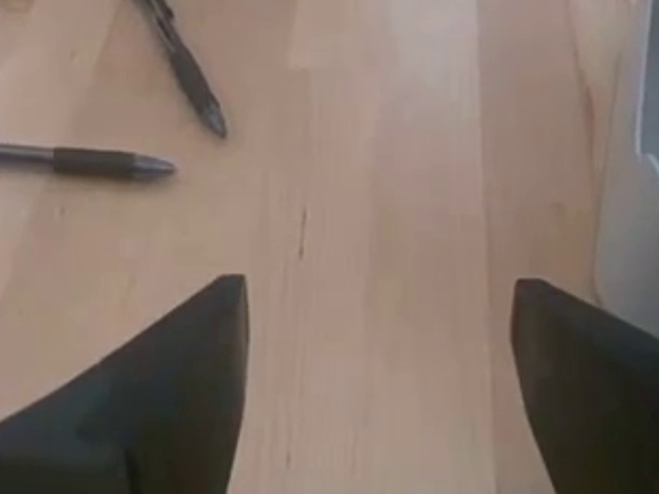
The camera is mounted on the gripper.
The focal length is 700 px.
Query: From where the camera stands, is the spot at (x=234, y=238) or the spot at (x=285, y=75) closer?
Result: the spot at (x=234, y=238)
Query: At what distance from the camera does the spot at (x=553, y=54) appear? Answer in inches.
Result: 13.5 in
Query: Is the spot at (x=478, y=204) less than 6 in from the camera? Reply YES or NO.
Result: NO
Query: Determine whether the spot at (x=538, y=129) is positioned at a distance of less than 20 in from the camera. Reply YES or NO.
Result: YES
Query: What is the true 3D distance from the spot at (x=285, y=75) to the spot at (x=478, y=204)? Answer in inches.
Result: 4.4 in
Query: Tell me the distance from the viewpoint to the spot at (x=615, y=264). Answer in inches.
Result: 10.0 in
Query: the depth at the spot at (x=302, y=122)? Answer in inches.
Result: 12.5 in
